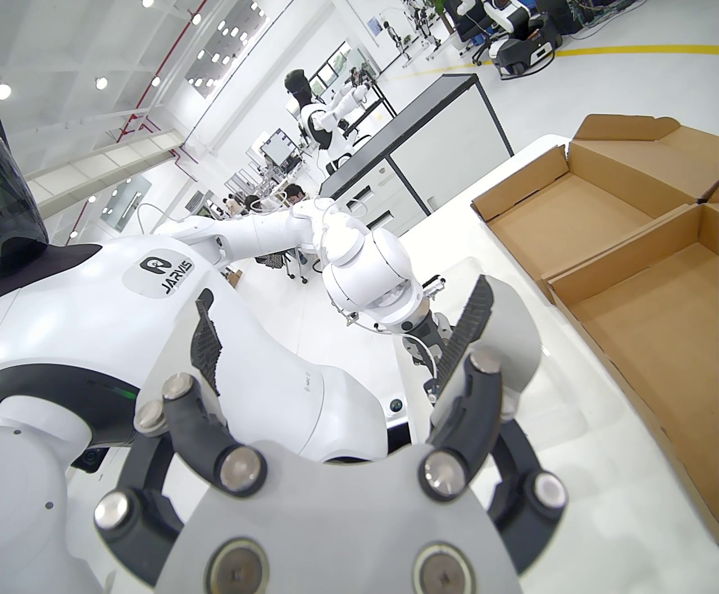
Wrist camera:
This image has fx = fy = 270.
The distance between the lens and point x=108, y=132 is 16 ft.
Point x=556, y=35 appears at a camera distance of 8 ft.
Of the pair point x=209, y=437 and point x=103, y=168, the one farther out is point x=103, y=168.
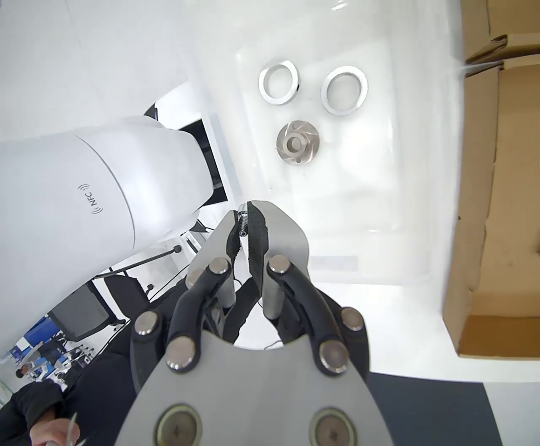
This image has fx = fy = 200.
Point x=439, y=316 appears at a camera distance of 1 ft.
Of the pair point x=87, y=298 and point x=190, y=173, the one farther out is point x=87, y=298.
